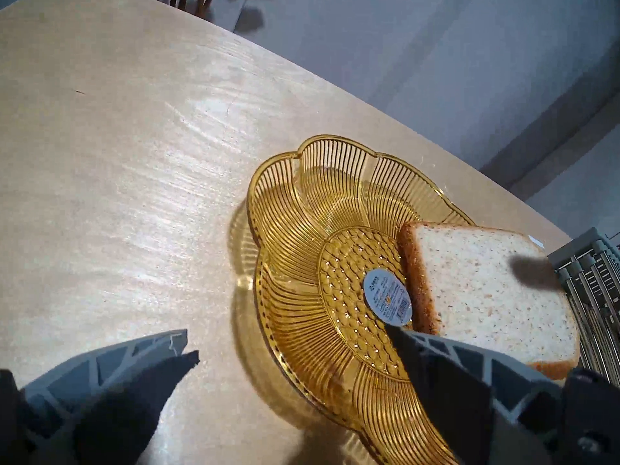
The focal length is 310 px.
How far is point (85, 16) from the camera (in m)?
0.220
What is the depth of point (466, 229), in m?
0.236
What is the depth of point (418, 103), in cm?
147.2
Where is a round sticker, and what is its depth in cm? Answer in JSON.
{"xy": [385, 293], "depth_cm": 20.1}
